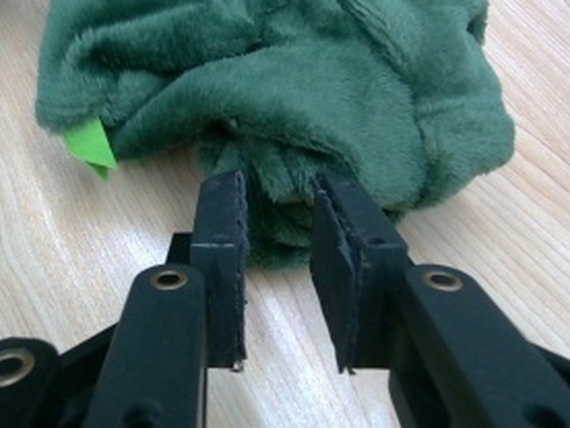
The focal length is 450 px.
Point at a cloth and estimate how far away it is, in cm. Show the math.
Pixel: (277, 46)
Endpoints: (38, 99), (500, 99)
Apparent size = 500 − 38 = 462 px
Real size ≈ 13.3 cm
Depth = focal length × real size ÷ apparent size = 450 × 13.3 ÷ 462 = 13.0 cm
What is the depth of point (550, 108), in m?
0.21
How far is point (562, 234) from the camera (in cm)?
17.5
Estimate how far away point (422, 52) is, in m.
0.13
